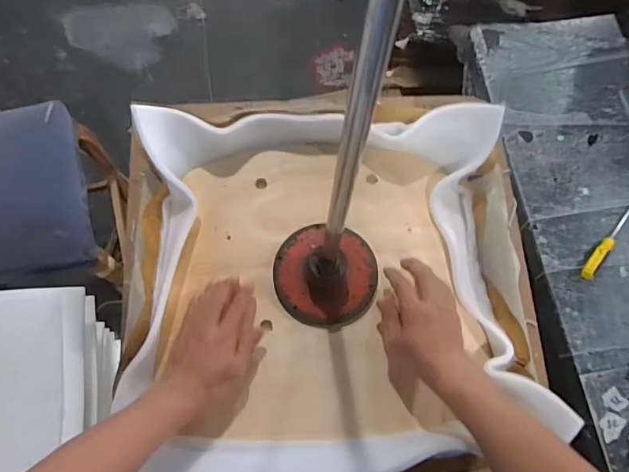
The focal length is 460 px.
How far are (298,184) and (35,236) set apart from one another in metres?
0.76

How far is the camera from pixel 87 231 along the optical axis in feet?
3.92

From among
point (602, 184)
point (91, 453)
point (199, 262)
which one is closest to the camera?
point (91, 453)

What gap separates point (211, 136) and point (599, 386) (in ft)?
3.02

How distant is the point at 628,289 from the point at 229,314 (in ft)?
3.01

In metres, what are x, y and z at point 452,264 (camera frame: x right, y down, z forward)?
(0.200, 0.044, 0.672)

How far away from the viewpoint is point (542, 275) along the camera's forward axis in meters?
1.05

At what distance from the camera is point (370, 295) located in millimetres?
647

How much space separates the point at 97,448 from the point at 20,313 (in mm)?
584

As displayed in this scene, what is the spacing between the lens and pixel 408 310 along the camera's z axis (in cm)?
57.0

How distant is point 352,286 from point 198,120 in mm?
328

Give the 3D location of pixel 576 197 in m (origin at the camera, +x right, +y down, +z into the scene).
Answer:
(0.625, -0.087, 1.112)

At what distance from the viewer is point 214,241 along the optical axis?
68.2cm

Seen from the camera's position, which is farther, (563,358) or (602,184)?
(602,184)

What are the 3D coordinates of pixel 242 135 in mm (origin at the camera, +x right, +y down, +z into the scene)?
(-108, -146, 712)

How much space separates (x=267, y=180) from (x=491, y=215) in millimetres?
341

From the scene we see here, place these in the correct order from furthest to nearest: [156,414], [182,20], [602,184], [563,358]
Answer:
[182,20]
[602,184]
[563,358]
[156,414]

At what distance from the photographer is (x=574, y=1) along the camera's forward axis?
1.72 metres

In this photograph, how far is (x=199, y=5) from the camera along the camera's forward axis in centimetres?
227.3

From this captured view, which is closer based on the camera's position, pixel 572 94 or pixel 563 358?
pixel 563 358

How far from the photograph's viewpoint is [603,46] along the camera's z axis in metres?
1.28

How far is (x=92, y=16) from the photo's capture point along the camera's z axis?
7.425ft

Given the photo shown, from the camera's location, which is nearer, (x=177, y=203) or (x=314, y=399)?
(x=314, y=399)
